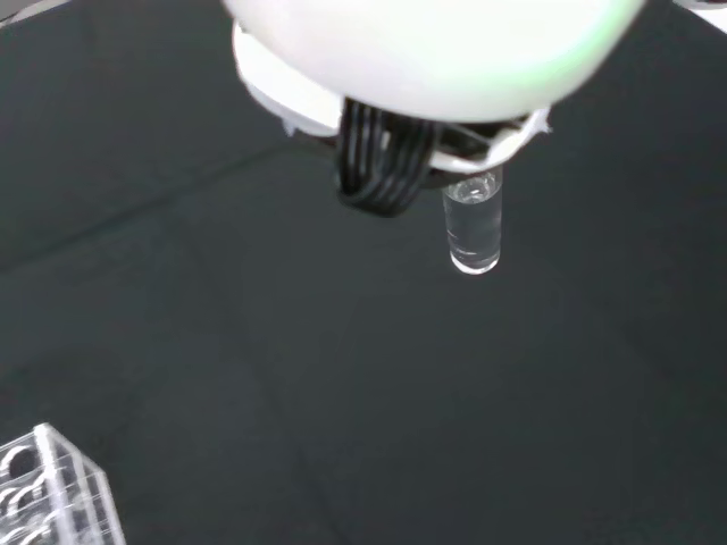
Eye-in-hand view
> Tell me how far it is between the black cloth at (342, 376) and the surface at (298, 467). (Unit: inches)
2.5
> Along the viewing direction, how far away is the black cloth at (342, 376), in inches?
17.8
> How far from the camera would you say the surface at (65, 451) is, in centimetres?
42.1
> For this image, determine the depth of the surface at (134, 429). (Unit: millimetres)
443
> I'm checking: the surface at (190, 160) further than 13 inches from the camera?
yes
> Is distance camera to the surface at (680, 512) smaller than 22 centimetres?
no
